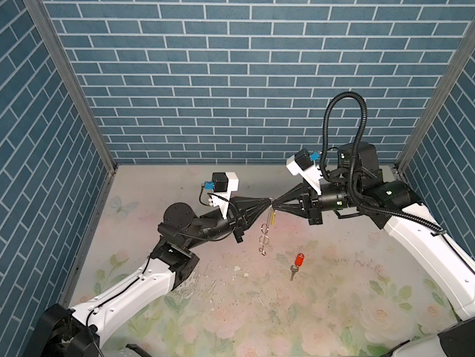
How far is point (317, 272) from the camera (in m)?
0.946
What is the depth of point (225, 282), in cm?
92.2
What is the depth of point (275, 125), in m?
1.126
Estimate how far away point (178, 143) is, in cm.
118.9
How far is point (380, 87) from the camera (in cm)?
101.0
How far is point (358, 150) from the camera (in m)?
0.554
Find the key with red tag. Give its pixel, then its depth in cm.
(298, 261), 96.9 cm
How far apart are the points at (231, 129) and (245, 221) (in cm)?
57.3
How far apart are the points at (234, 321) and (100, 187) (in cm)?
75.3
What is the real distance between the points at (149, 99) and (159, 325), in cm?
71.8
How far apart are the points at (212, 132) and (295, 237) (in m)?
0.492
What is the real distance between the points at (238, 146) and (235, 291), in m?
0.557
